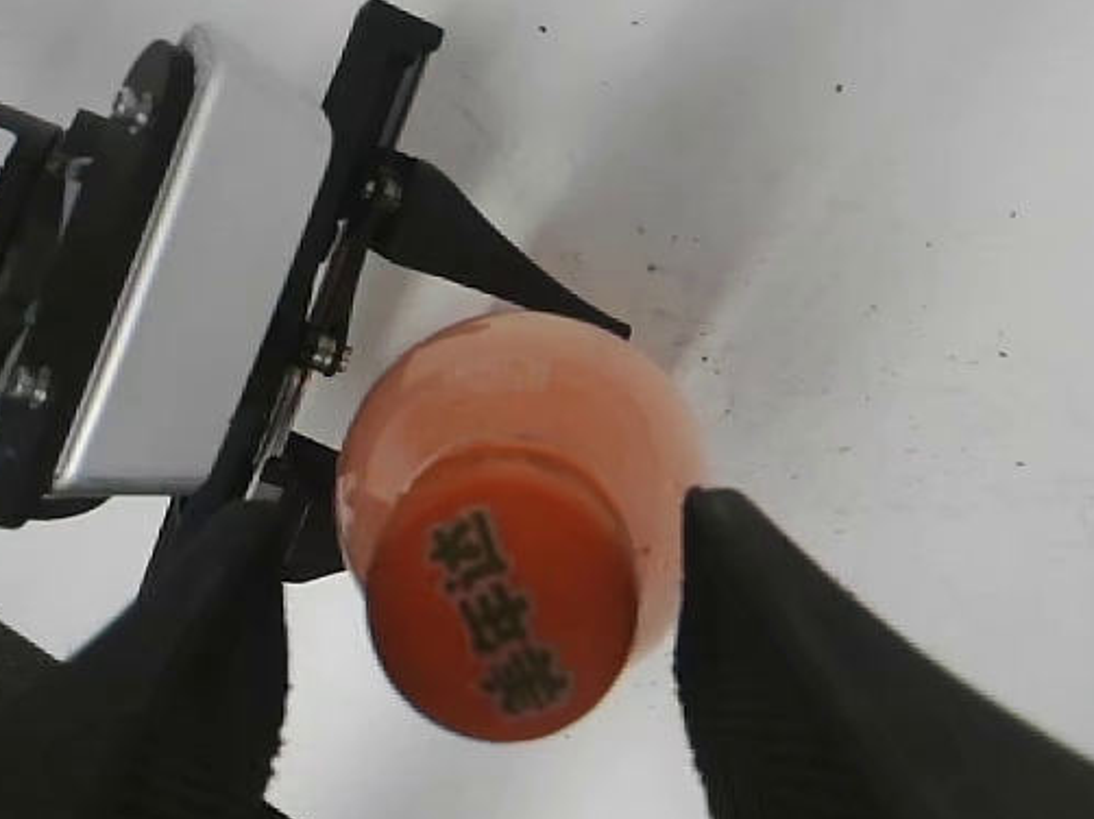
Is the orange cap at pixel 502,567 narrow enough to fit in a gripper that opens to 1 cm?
no
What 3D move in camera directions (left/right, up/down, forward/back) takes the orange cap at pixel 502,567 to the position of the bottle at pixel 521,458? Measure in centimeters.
0.2 right; 1.1 up; 0.7 forward
